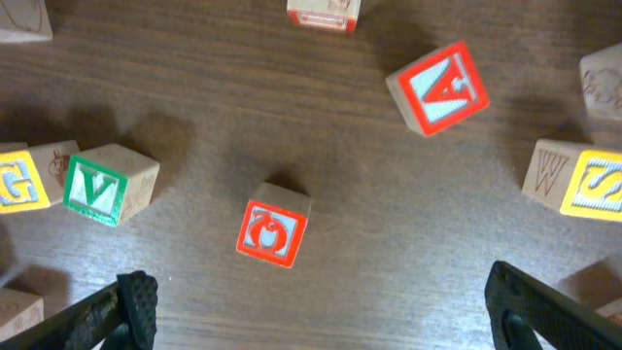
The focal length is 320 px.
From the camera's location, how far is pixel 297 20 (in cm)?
15.4

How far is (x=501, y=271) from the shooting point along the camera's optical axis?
8.2cm

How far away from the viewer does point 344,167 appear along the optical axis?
7.09 inches

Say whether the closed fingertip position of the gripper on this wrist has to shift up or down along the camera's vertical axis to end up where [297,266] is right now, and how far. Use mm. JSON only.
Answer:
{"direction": "down", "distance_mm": 23}

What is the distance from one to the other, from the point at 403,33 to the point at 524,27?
6.1cm

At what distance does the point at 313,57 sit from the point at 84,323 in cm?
14.5

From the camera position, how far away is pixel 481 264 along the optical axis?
0.189 m

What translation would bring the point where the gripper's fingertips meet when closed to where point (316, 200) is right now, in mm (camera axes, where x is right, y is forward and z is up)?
(4, 91, 19)

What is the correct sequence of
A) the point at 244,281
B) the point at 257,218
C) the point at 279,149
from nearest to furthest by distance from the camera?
the point at 257,218 < the point at 279,149 < the point at 244,281

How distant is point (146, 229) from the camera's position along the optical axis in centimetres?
19.9

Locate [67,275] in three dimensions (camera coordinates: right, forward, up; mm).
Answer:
(-166, 212, -68)

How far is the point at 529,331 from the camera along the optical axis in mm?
70

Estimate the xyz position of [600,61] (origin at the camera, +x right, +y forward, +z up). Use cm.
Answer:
(13.3, 14.3, 5.2)

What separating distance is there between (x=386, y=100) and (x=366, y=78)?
0.016 metres

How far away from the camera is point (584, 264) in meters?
0.184

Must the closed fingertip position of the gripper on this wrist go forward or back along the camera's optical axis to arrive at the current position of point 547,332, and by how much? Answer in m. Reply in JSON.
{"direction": "back", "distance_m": 0.032}

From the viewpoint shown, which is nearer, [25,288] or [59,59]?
[59,59]

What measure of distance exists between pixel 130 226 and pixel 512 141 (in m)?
0.232

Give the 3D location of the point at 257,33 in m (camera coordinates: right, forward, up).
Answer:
(-0.028, 0.165, 0.075)

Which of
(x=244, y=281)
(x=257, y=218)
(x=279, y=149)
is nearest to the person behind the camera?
(x=257, y=218)

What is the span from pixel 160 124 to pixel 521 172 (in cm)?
20.6

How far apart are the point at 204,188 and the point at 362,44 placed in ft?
0.396

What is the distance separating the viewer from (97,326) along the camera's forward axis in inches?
2.83

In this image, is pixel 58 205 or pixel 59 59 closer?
pixel 59 59

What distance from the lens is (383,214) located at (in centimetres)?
18.7

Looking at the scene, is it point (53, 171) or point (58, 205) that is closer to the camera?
point (53, 171)

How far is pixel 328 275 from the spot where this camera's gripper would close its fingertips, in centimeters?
10.7
